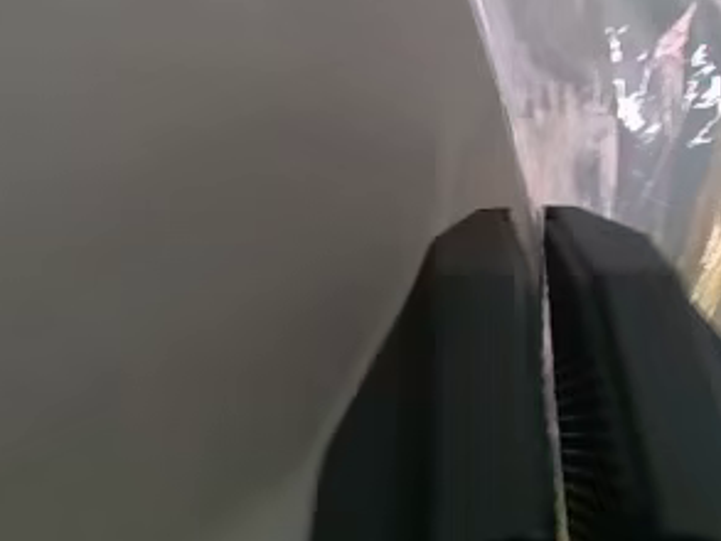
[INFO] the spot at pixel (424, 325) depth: 3 inches
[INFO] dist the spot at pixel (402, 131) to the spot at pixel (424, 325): 1 inch
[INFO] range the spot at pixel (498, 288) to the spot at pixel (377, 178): 1 inch
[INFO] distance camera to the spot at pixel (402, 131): 4 inches
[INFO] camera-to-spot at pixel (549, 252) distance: 3 inches
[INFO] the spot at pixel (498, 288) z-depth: 3 inches
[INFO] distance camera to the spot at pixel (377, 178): 4 inches
